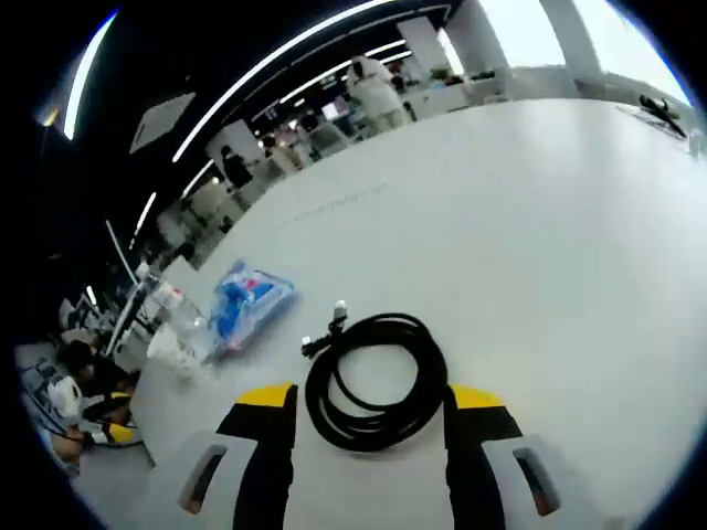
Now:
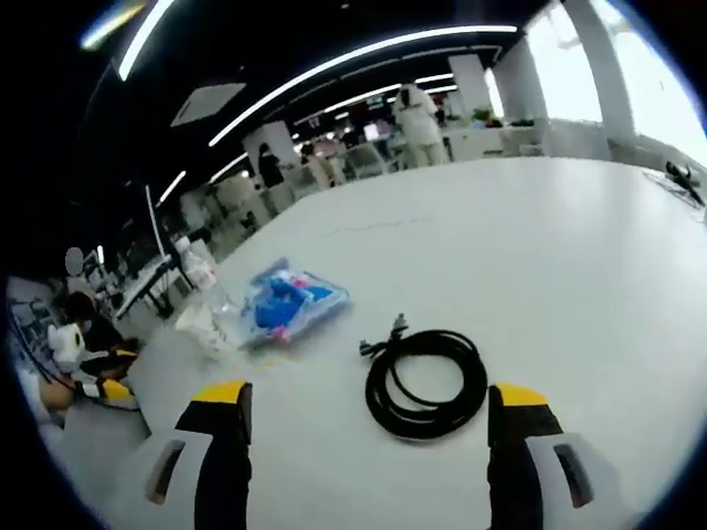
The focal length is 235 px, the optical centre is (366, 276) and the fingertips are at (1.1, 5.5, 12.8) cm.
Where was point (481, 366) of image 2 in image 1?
[435, 348]
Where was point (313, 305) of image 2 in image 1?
[254, 306]
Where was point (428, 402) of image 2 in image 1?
[375, 406]
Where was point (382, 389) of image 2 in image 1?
[326, 396]
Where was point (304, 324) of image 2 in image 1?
[250, 328]
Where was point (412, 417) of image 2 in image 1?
[359, 427]
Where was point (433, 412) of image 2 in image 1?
[382, 417]
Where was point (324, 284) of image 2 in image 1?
[272, 280]
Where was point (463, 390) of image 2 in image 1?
[417, 383]
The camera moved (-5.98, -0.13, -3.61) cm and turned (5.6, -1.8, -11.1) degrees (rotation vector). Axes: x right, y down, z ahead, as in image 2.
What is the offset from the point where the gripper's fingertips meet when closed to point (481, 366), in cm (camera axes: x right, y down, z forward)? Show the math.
In image 1: (435, 348)
Lens distortion: too large to triangulate
Depth ≈ 17.1 cm
Right of the camera ≈ 9.7 cm
Down from the camera ≈ 7.6 cm
Offset = (right, down, depth) - fingertips = (9.7, 7.6, 17.1) - (1.1, 5.5, 12.8) = (8.6, 2.1, 4.3) cm
Between the fingers? no
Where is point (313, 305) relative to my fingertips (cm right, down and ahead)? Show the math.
In image 1: (254, 306)
Lens distortion: too large to triangulate
Depth ≈ 27.1 cm
Right of the camera ≈ -6.3 cm
Down from the camera ≈ 3.4 cm
Offset = (right, down, depth) - fingertips = (-6.3, 3.4, 27.1) - (1.1, 5.5, 12.8) = (-7.4, -2.1, 14.3) cm
Between the fingers? no
